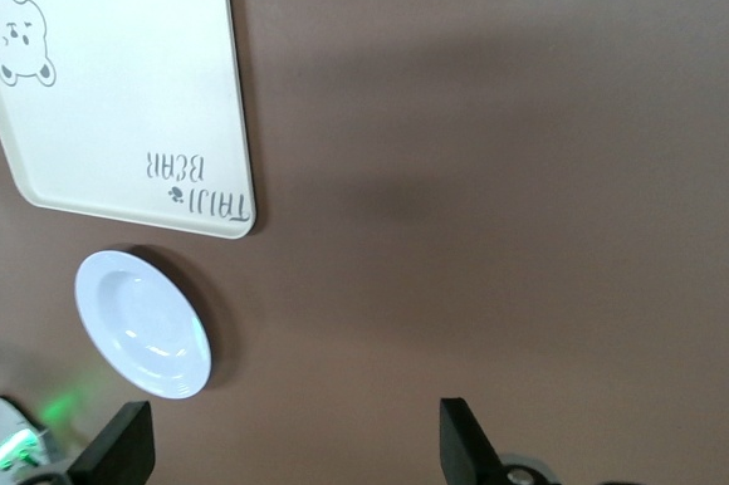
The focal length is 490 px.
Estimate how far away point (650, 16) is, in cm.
29.9
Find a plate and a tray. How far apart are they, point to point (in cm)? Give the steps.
Plate: at (143, 327), depth ≈ 65.1 cm
Tray: at (107, 64), depth ≈ 50.5 cm
Gap across the image ≈ 30.4 cm
Depth gap = 65.1 - 50.5 = 14.6 cm
Straight-line distance = sqrt(gap across the image^2 + depth gap^2) = sqrt(30.4^2 + 14.6^2) = 33.7 cm
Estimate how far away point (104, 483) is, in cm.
11.7
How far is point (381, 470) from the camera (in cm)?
57.4
